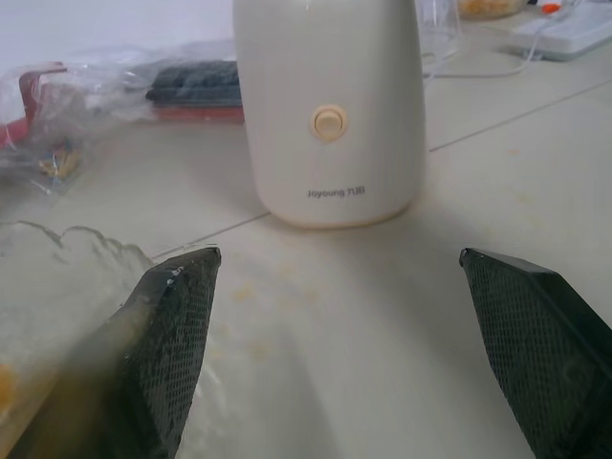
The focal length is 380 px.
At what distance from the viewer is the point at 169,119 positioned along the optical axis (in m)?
0.50

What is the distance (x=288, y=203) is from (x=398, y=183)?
0.08 meters

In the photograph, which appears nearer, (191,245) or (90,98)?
(191,245)

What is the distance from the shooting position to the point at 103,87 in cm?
44.9

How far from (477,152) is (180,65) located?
1.292ft

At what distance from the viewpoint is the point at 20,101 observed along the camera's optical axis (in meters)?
0.39

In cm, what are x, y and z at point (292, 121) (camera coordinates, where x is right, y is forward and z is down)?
(-0.8, 23.2, -6.7)

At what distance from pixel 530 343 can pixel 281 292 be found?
0.549 feet

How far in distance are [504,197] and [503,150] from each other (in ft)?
0.23

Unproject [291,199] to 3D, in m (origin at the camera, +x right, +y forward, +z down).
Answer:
(-0.010, 0.265, -0.022)

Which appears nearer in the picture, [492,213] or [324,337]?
[324,337]

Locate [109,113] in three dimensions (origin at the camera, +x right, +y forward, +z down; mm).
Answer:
(-239, 457, -143)

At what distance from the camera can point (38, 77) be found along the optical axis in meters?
0.42

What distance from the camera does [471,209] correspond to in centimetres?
26.0

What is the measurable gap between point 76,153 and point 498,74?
498 mm

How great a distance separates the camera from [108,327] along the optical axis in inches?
2.43

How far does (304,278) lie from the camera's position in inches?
9.24

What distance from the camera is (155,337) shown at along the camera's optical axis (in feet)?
0.20

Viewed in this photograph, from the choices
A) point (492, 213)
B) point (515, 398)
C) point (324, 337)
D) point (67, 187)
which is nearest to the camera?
point (515, 398)

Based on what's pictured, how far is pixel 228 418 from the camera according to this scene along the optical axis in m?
0.17

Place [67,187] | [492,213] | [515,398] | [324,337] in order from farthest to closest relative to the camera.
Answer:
[67,187] > [492,213] > [324,337] > [515,398]

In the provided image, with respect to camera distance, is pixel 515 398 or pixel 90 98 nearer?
pixel 515 398

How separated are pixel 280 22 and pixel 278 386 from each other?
191 mm
